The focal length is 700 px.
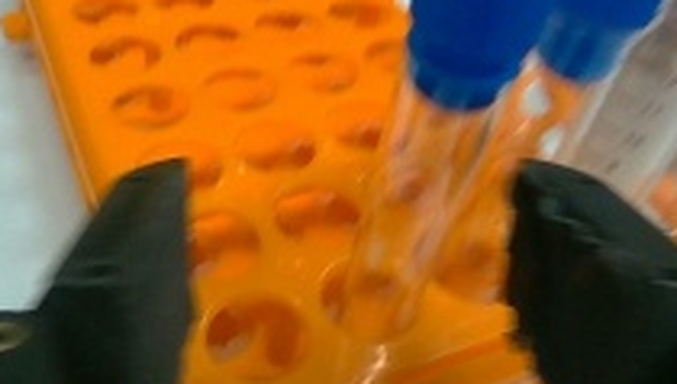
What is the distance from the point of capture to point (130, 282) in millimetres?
72

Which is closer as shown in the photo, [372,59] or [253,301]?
[253,301]

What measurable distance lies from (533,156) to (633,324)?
1.34 inches

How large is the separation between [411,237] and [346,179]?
46 millimetres

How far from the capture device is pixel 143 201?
88 millimetres

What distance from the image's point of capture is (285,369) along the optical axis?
0.120 m

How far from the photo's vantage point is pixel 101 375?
73mm

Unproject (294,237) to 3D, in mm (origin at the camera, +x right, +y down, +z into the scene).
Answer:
(-9, 9, 144)

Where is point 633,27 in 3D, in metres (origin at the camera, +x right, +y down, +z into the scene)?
(0.039, -0.022, 0.095)

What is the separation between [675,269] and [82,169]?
126mm

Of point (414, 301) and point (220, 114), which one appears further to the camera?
point (220, 114)

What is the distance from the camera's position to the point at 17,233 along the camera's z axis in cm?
19.1

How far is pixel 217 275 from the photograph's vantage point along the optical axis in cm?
13.2

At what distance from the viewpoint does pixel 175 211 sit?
92 millimetres

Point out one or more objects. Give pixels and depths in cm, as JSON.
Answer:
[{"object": "orange rack", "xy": [249, 108], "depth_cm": 17.0}]

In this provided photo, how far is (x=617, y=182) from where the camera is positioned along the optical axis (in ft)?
0.423

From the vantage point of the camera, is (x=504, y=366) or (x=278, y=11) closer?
(x=504, y=366)

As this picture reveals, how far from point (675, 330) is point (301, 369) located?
0.211 feet
